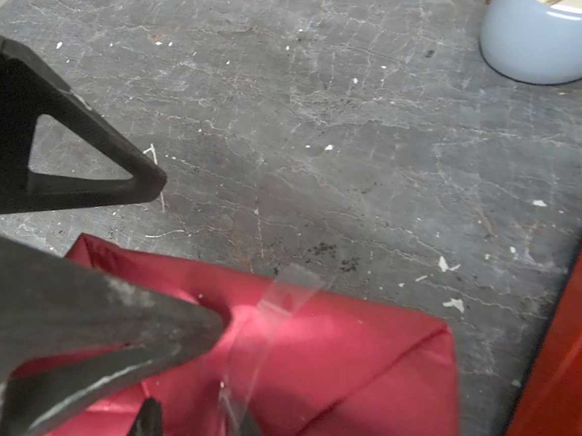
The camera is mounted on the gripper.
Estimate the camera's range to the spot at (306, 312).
Approximately 11.0 centimeters
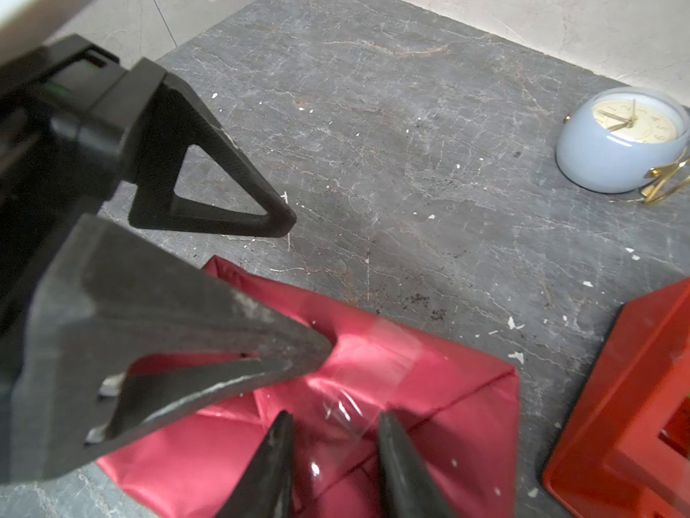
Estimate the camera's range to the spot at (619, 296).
Approximately 24.4 centimeters
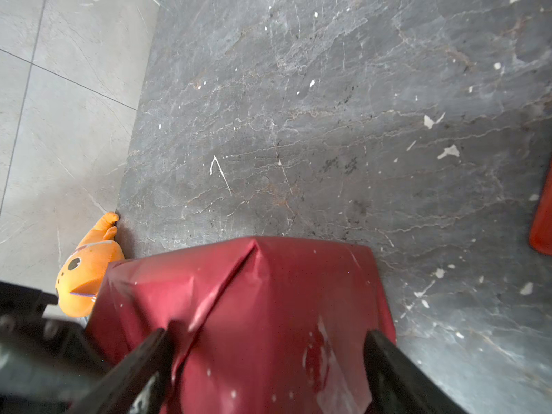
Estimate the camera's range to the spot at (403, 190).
Approximately 16.6 centimeters
